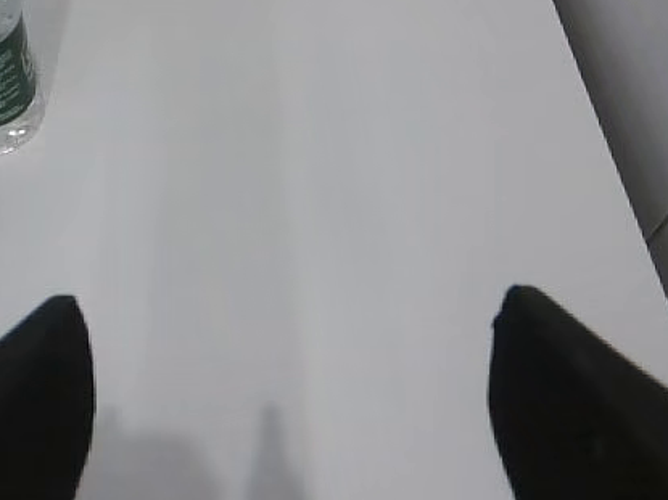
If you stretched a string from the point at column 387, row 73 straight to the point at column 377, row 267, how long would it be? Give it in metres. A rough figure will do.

0.14

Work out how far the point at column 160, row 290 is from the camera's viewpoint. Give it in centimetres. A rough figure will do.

37

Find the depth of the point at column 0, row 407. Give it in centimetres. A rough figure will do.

9

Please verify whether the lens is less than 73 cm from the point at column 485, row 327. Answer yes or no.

Yes

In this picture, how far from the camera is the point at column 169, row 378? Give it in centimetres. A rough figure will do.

35

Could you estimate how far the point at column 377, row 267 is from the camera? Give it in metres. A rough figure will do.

0.39

